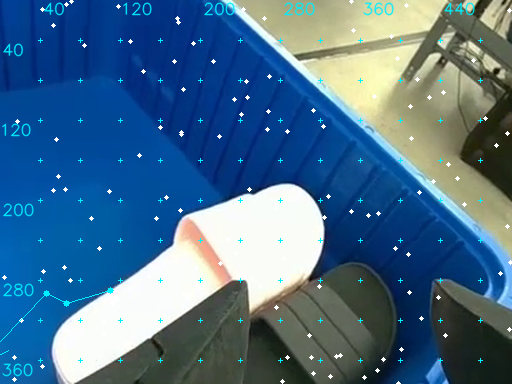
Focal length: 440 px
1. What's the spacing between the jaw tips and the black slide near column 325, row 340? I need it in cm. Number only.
23.5
